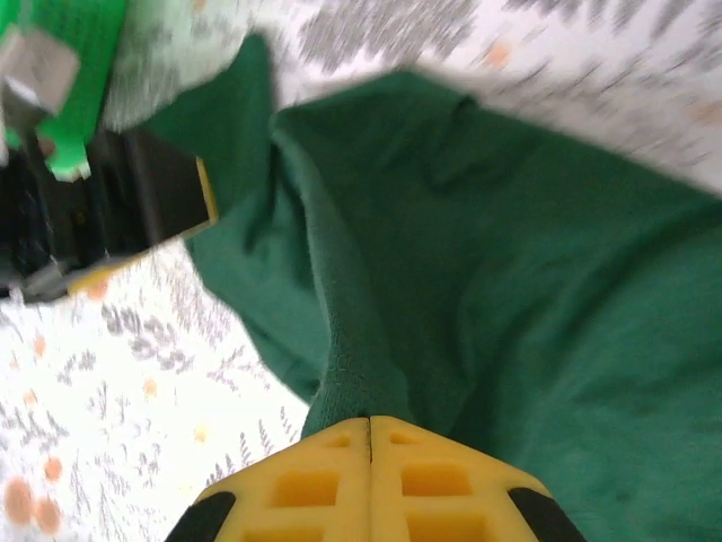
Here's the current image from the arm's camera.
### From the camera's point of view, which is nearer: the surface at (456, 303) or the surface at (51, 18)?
The surface at (456, 303)

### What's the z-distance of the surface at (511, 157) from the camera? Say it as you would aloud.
Two hundred thirty-six millimetres

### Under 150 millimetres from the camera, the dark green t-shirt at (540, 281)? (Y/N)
N

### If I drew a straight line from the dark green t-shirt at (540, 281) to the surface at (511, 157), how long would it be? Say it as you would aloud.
Sixty-nine millimetres

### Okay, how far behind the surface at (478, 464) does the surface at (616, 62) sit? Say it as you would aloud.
One hundred sixty millimetres

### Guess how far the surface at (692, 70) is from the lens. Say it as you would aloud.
Two hundred sixteen millimetres

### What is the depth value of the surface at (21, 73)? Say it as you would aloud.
Two hundred ten millimetres

